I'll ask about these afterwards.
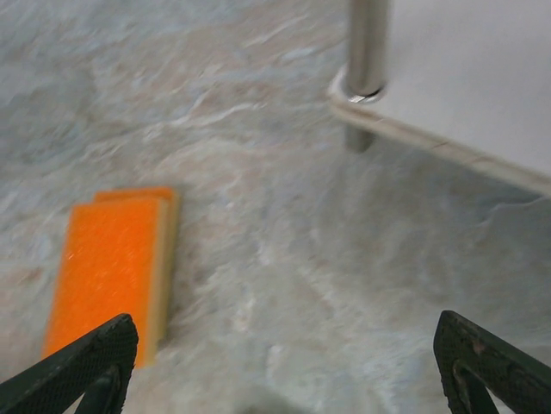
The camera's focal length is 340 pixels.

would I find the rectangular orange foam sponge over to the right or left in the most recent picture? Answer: Left
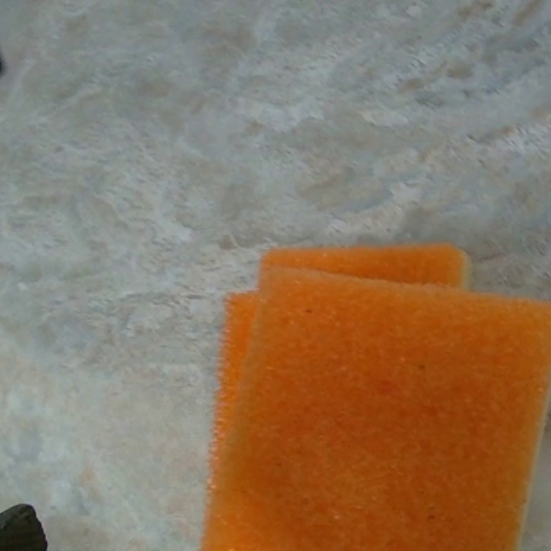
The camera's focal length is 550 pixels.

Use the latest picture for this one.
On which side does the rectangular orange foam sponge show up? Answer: Right
